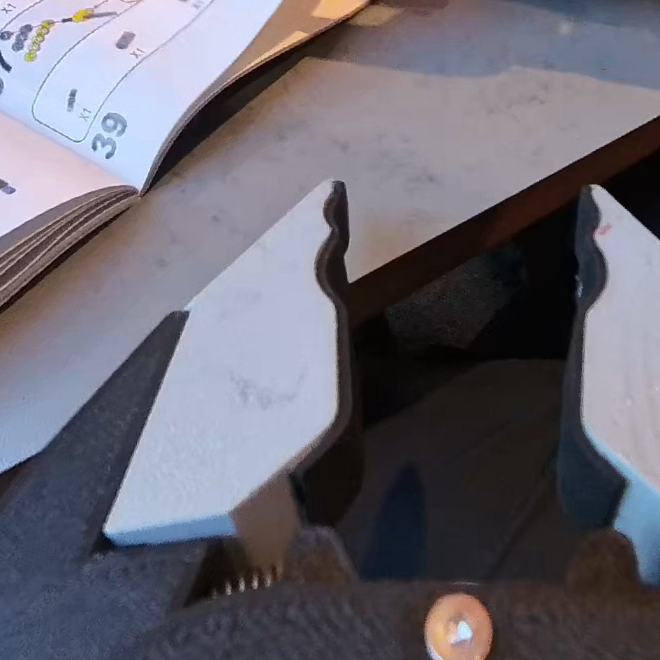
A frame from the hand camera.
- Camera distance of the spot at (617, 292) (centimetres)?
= 8.7
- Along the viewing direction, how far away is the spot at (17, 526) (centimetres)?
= 7.6
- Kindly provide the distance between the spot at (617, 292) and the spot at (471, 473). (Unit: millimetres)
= 137
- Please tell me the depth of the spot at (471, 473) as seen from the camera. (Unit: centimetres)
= 21.1
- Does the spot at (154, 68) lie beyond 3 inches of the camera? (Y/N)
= Y.
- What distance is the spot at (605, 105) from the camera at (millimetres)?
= 188
